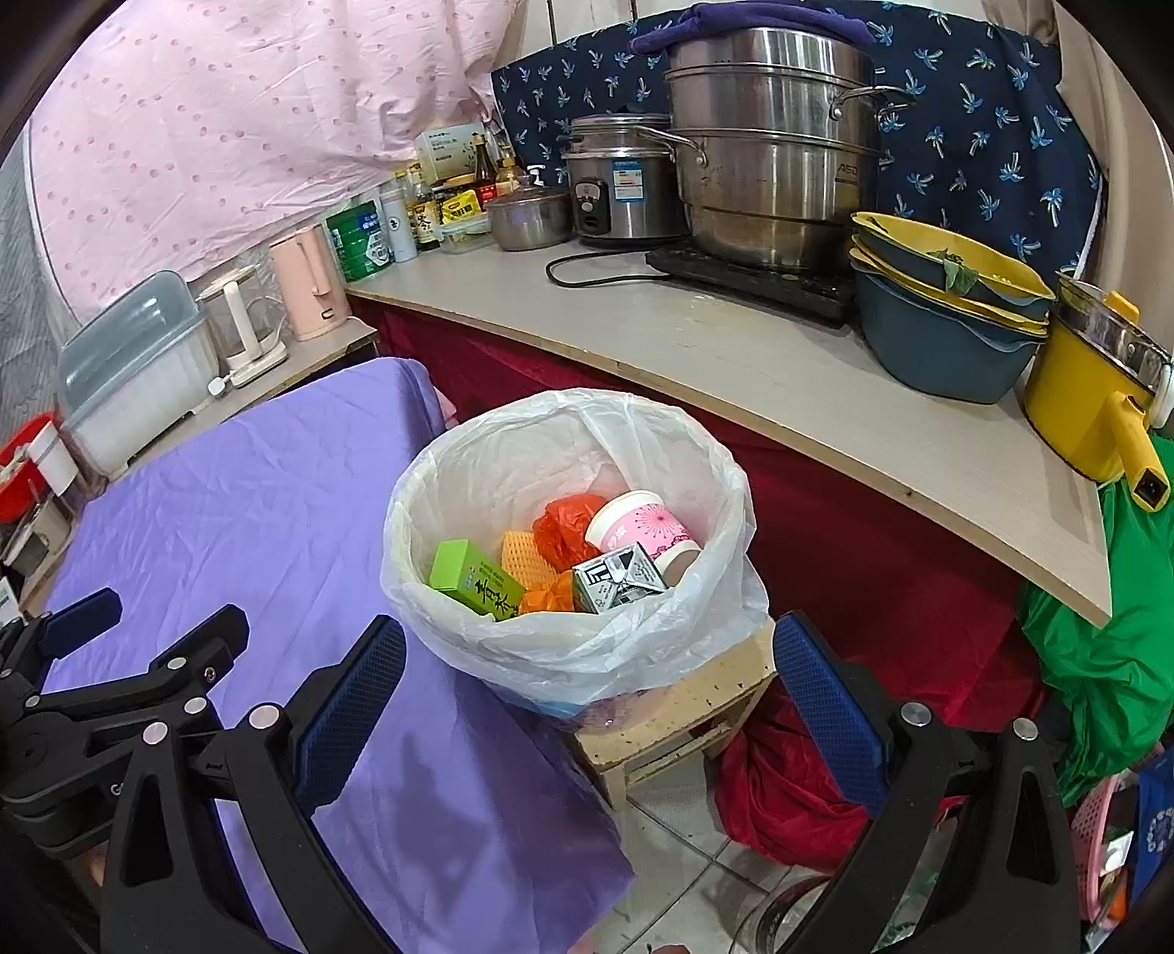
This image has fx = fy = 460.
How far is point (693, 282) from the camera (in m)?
0.571
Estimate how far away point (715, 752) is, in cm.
75.4
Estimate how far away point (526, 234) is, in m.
0.790
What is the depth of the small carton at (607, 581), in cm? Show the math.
True span ~ 5.2 cm
Opposite edges: (573, 593), (655, 565)
Span in pixels = sqrt((655 - 573)**2 + (593 - 565)**2) = 87 px
Distance from the camera = focal length * true span / span in pixels = 460 * 5.2 / 87 = 27.5 cm
